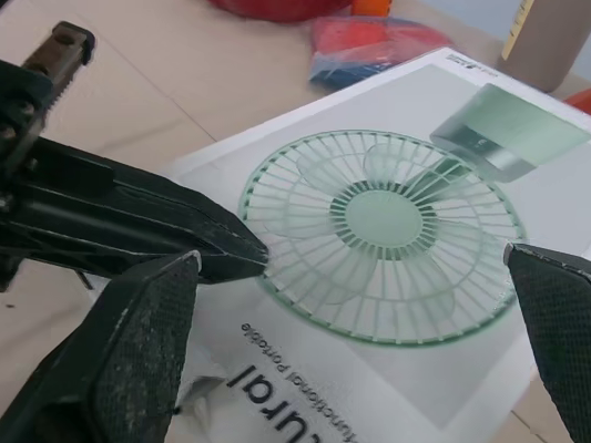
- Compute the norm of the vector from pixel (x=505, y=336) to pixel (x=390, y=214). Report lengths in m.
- approx. 0.061m
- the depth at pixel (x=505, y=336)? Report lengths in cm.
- approx. 13.8cm
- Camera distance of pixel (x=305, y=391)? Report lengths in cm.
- approx. 12.6cm
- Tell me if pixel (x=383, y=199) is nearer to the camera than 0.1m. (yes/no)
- no
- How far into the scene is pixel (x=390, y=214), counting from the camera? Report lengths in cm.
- approx. 17.4cm
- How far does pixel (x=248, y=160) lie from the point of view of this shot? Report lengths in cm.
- approx. 19.1cm
